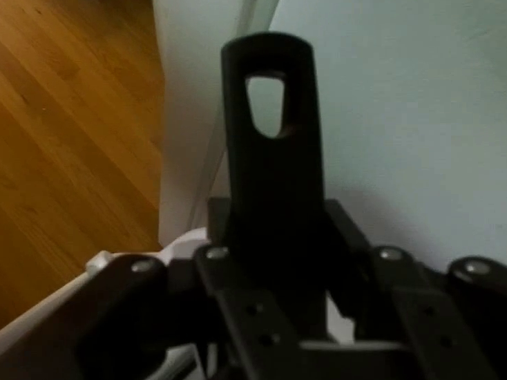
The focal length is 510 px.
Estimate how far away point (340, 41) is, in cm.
28.0
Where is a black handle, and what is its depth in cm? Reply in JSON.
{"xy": [277, 193], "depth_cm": 15.0}
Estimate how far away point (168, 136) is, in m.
0.634
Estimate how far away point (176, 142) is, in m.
0.619
